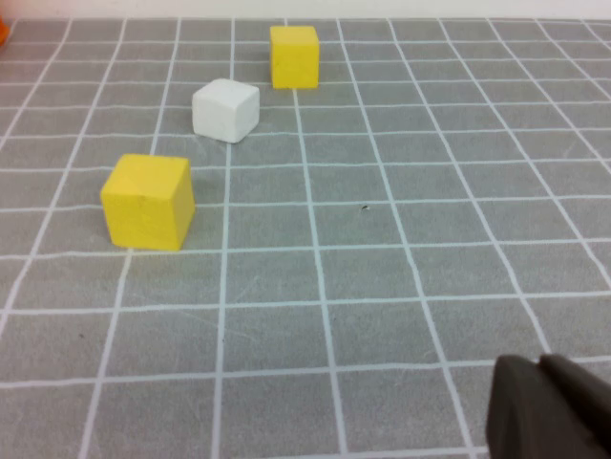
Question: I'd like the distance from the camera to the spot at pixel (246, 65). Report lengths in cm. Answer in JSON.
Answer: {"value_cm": 42.1}

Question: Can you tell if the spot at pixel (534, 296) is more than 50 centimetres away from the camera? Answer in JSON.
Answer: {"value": false}

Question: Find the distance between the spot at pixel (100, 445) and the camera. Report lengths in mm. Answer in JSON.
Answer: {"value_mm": 207}

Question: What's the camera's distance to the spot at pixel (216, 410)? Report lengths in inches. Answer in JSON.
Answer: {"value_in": 8.6}

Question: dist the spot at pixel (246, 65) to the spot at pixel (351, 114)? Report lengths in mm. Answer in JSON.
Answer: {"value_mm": 95}

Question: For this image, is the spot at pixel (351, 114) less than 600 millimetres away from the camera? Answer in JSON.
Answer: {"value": true}

